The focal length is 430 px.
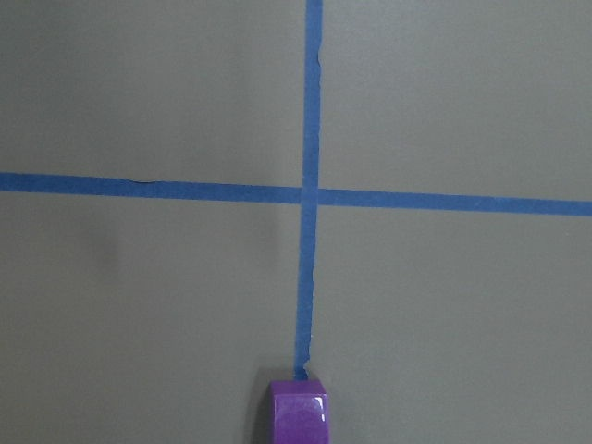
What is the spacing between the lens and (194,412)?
25.4cm

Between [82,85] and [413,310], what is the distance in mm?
236

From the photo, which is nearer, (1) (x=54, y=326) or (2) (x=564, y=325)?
(1) (x=54, y=326)

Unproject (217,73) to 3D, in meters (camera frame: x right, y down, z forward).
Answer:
(-0.045, -0.087, 0.248)

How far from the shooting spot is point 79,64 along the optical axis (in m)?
0.237

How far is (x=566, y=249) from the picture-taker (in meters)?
0.287

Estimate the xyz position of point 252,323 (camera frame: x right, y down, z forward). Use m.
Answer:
(-0.026, 0.059, 0.258)

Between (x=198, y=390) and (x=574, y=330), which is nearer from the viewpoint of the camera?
(x=198, y=390)

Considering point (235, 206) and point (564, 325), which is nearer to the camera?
point (235, 206)

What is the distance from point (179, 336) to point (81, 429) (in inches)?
2.97

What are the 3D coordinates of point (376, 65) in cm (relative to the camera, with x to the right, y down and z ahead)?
(4.9, -9.7, 26.2)

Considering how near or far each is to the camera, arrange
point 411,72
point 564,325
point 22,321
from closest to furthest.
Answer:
point 22,321 < point 411,72 < point 564,325

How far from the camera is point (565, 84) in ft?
0.924

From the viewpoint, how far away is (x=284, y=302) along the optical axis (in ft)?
0.853

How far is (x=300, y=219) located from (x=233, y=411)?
0.398ft

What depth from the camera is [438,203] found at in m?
0.272

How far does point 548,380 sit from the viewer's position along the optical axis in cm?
28.9

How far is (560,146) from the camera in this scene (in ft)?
0.929

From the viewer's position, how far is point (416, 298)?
0.273m

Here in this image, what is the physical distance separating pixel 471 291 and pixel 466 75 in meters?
0.138

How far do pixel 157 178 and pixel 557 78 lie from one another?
262mm

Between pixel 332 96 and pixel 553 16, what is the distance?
159 millimetres

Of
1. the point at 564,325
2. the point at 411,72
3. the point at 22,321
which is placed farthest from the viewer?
the point at 564,325
